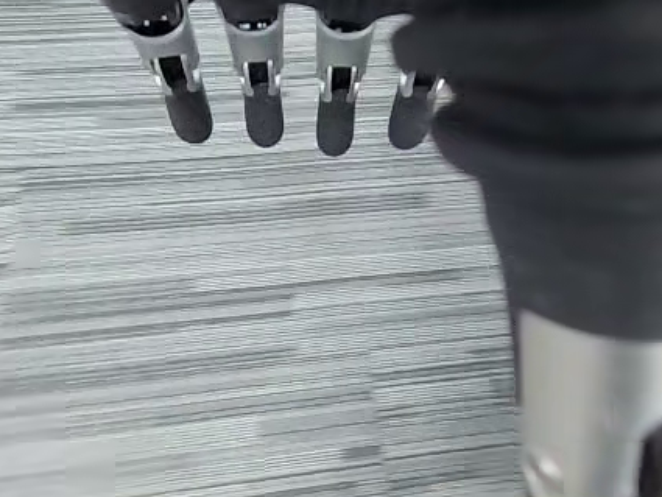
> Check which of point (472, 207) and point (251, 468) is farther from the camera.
Point (472, 207)
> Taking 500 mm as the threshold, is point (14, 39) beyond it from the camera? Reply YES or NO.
YES
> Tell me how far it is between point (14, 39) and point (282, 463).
722 mm
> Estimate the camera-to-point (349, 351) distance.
575 mm
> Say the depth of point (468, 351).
589 mm
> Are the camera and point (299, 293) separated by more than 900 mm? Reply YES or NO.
NO
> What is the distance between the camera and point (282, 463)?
525 mm
